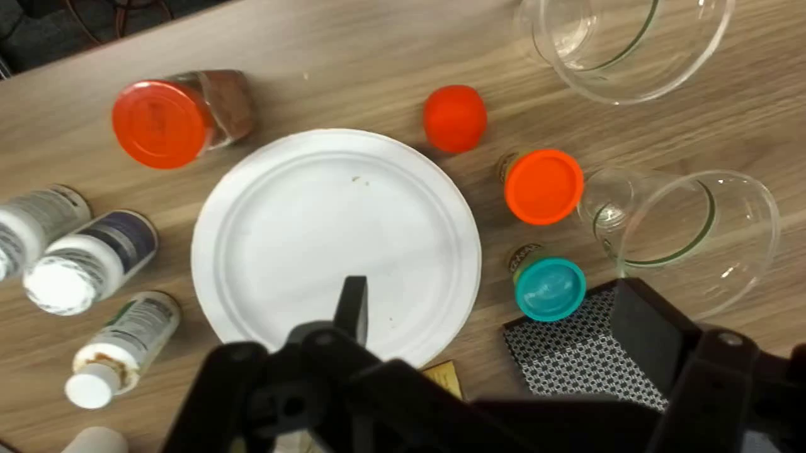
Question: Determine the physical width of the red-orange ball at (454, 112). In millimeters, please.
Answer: 42 millimeters

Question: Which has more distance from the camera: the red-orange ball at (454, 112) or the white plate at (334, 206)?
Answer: The white plate

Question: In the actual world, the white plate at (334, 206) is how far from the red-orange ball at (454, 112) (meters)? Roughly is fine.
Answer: 0.12 meters

